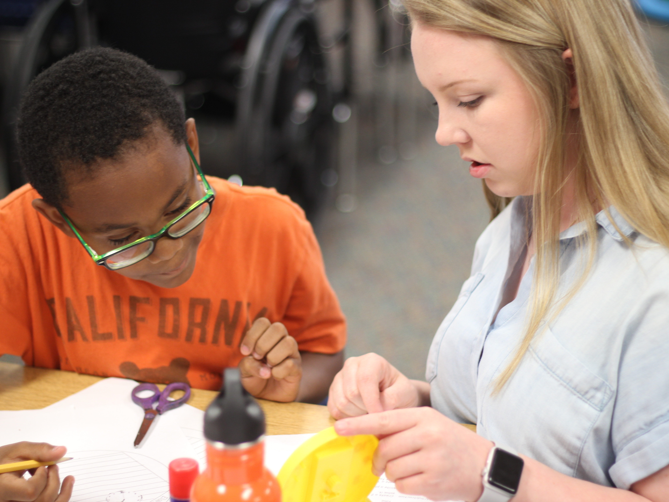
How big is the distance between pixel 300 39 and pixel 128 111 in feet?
5.46

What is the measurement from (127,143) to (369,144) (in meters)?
2.86

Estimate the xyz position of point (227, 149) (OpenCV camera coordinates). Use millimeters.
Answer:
(-535, -506, 3317)

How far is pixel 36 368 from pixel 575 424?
0.79 meters

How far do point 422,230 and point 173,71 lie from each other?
1.22m

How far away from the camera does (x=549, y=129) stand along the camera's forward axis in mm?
770

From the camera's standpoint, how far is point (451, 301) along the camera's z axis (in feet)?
8.01

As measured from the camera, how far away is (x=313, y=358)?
1146 mm

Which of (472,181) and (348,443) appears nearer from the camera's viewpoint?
(348,443)

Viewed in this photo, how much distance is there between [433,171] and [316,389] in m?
2.42

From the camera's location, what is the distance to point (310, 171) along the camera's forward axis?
8.77 ft

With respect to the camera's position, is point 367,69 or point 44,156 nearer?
point 44,156

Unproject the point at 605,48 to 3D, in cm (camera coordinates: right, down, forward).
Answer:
(31, -23, 75)

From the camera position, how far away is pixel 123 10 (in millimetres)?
2260

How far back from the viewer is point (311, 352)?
1.15 metres

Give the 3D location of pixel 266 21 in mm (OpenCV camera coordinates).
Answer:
(-226, -761, 2199)

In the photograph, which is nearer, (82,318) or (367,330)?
(82,318)

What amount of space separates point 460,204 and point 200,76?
1338mm

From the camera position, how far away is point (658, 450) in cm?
69

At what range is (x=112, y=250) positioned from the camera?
90 cm

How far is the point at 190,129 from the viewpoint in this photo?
967 mm

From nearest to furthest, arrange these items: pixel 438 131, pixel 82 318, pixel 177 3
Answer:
pixel 438 131
pixel 82 318
pixel 177 3

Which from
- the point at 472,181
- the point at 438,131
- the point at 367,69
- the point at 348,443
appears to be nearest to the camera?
the point at 348,443
